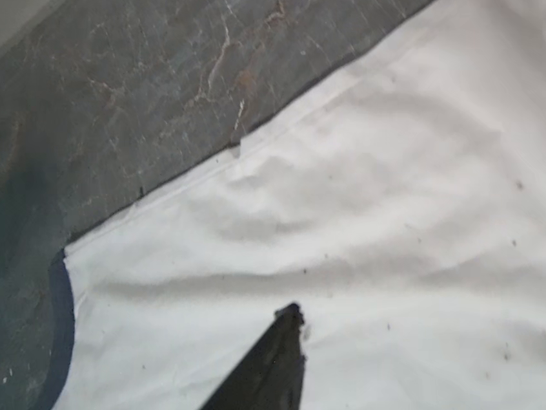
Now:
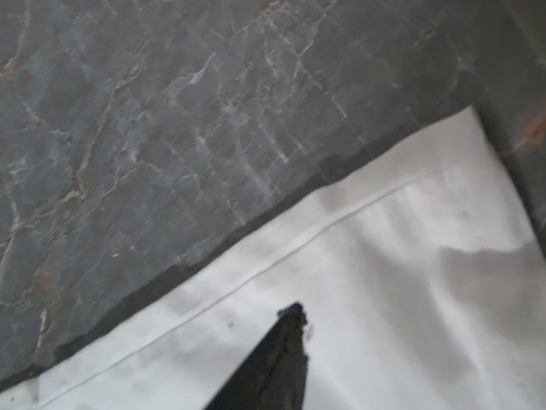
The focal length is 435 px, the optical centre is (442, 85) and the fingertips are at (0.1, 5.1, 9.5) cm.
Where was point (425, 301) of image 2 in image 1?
[539, 37]
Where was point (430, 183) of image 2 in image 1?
out of view
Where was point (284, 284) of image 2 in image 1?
[435, 45]
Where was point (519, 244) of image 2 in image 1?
out of view
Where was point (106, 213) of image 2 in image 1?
[299, 24]
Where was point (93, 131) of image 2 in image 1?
out of view
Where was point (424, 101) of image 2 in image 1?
out of view
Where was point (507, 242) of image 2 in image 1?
out of view
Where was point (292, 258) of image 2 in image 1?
[442, 27]
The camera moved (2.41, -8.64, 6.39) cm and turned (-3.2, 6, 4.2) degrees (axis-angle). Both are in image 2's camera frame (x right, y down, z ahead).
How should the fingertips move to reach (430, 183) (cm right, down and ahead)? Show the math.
In image 1: out of view, so can't triangulate
Depth by eye ≈ 12.5 cm
Right of the camera ≈ -0.3 cm
Down from the camera ≈ 2.6 cm
From the fingertips = (right, down, depth) - fingertips = (-0.3, 2.6, 12.5) - (0.1, 5.1, 9.5) = (-0.4, -2.5, 3.0) cm
Would the fingertips close on that exact spot? no
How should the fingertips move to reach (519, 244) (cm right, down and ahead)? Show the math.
In image 1: out of view, so can't triangulate
Depth by eye ≈ 11.7 cm
Right of the camera ≈ 2.1 cm
Down from the camera ≈ 4.0 cm
From the fingertips = (right, down, depth) - fingertips = (2.1, 4.0, 11.7) - (0.1, 5.1, 9.5) = (2.0, -1.1, 2.2) cm
Would the fingertips close on that exact spot? no
